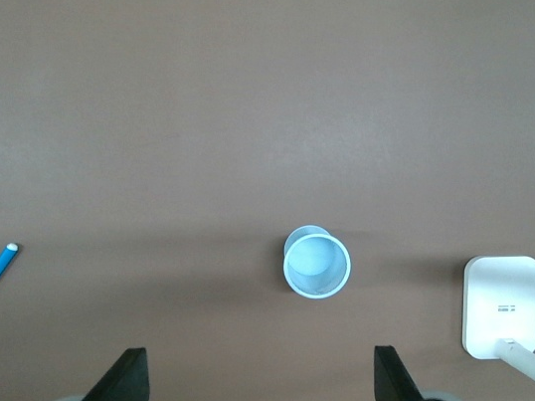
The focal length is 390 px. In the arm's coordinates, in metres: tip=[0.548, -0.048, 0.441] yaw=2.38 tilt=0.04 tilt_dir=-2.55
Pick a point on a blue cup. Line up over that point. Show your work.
Blue cup: pixel (316, 262)
Where the gripper would land: (275, 228)
Offset right in the image ≈ 0.063 m
Offset up in the image ≈ -0.052 m
Image right, in the arm's axes = (cos(yaw), sin(yaw)) = (cos(2.38), sin(2.38)) = (-0.724, 0.690)
Image up, in the arm's axes = (-sin(yaw), cos(yaw)) = (-0.690, -0.724)
Move = offset right * image right + offset up * image up = 0.063 * (-0.724, 0.690) + (-0.052) * (-0.690, -0.724) = (-0.010, 0.081) m
New position = tip + move = (0.548, -0.048) + (-0.010, 0.081) = (0.538, 0.033) m
Length of the move = sqrt((-0.010)^2 + 0.081^2) = 0.082 m
Lined up already (within 0.02 m)? 0.082 >= 0.02, so no
